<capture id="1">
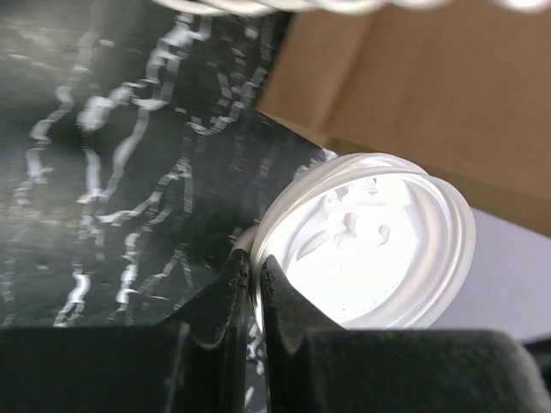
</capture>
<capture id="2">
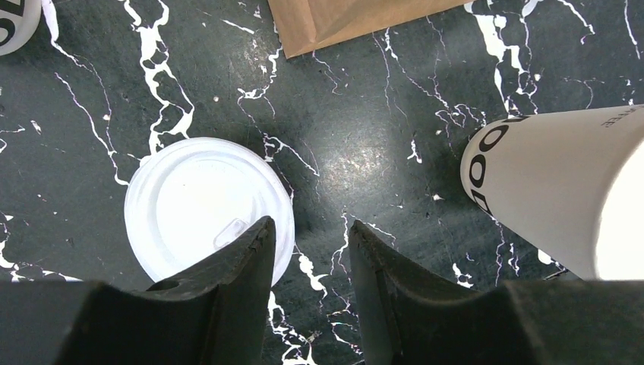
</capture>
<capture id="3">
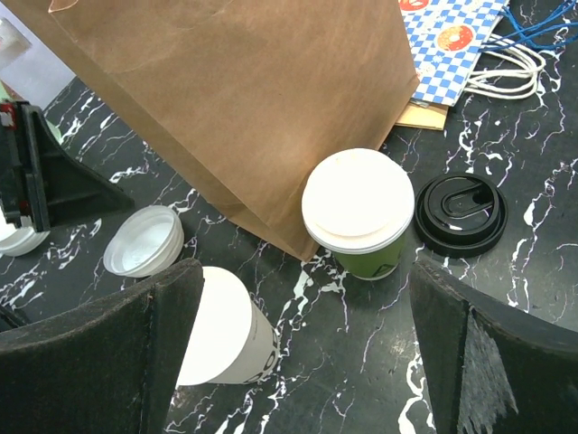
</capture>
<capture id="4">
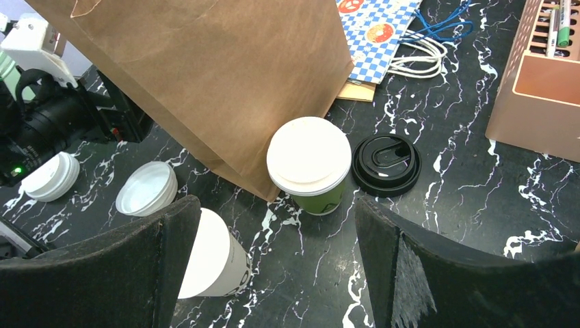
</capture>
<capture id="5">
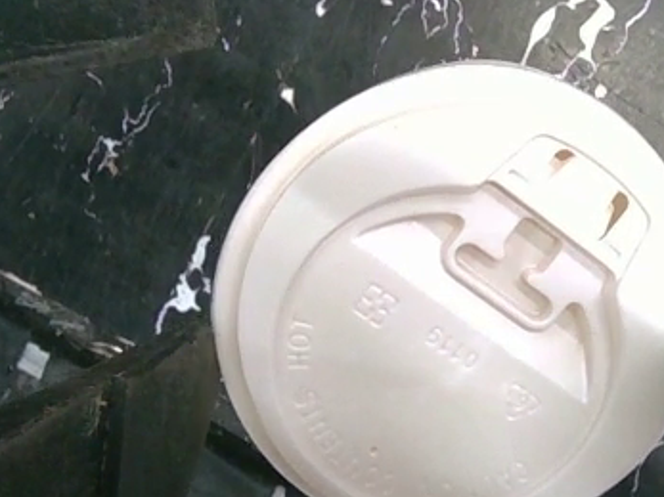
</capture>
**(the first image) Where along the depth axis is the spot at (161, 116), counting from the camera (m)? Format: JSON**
{"estimate_m": 0.235}

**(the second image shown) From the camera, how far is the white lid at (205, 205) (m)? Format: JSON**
{"estimate_m": 0.188}

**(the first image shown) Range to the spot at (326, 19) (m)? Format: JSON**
{"estimate_m": 0.275}

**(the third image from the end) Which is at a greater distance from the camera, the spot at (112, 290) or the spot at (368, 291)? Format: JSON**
{"estimate": "spot at (112, 290)"}

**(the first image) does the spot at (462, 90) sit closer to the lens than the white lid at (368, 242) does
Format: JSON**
{"estimate": false}

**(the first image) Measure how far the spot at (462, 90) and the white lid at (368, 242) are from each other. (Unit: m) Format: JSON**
{"estimate_m": 0.121}

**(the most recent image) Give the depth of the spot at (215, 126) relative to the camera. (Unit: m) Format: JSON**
{"estimate_m": 0.277}

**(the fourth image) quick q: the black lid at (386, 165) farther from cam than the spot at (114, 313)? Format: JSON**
{"estimate": true}

